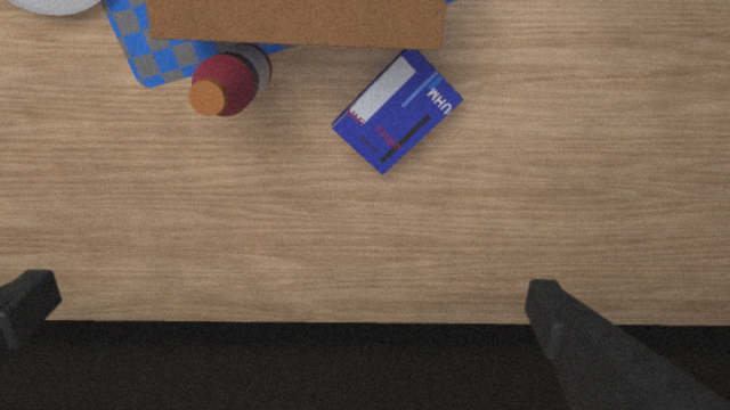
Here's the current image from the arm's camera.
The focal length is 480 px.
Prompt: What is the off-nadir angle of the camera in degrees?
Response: 25°

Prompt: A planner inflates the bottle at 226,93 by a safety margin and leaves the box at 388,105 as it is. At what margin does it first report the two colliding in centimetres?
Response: 8.4 cm

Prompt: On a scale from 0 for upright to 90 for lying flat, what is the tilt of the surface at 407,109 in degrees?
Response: 90°

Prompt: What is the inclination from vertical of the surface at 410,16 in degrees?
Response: 90°

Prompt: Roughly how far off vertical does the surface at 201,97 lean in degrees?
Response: 90°

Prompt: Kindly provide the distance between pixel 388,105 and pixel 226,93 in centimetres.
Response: 18.7 cm

